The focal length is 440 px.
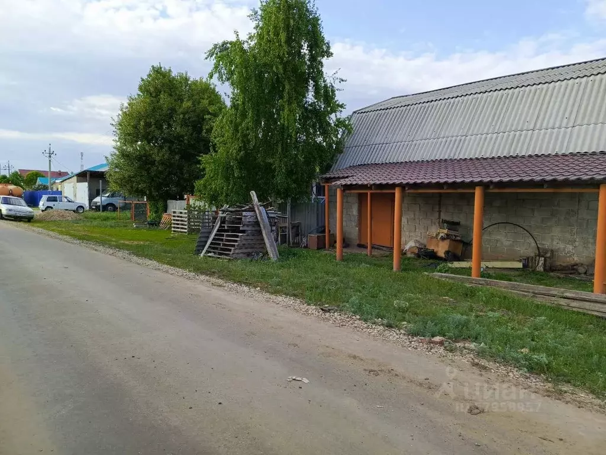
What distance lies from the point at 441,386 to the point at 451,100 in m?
13.9

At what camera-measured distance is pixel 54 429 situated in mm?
3748

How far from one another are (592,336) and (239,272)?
24.7 feet

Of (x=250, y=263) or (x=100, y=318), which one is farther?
(x=250, y=263)

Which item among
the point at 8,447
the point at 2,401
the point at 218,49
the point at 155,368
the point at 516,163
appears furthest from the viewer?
the point at 218,49

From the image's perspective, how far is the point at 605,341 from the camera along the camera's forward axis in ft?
20.7

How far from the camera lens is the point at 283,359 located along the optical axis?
5.41 m

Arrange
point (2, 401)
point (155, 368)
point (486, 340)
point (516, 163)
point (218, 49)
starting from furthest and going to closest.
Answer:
point (218, 49)
point (516, 163)
point (486, 340)
point (155, 368)
point (2, 401)

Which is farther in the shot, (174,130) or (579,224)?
(174,130)

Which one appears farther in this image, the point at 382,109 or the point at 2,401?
the point at 382,109

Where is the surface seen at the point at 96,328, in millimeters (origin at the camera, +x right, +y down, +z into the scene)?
(-3027, 1477, 6469)

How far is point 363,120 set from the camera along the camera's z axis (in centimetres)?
1914

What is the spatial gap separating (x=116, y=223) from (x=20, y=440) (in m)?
26.3

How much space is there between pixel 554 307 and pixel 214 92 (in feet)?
78.3

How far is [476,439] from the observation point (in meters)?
3.71

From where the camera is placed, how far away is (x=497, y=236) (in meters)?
13.4

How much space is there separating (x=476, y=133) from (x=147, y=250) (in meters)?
11.7

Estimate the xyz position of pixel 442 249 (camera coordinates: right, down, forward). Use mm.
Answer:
(4336, 669, 13695)

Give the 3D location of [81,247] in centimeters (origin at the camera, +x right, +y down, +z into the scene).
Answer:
(-787, 72, 1569)

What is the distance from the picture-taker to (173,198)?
87.7 ft

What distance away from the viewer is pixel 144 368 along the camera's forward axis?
5.06 m

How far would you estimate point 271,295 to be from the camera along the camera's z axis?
8.97 metres

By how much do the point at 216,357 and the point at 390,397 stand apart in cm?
216
